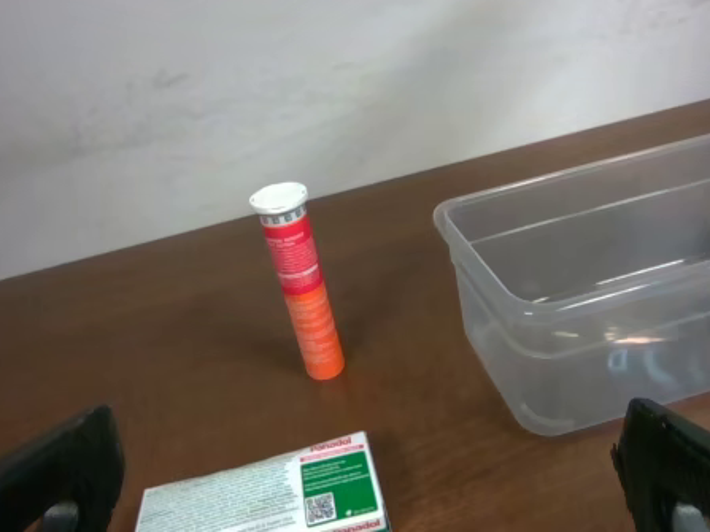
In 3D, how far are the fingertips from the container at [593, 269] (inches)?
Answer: The container at [593, 269] is located 13.2 inches from the end effector's fingertips.
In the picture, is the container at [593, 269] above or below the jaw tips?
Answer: In the picture, the container at [593, 269] is above the jaw tips.
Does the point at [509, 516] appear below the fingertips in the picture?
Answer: Yes.
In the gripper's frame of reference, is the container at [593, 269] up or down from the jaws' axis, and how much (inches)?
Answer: The up/down move of the end effector in its own frame that lines it up with the container at [593, 269] is 4.5 inches down.
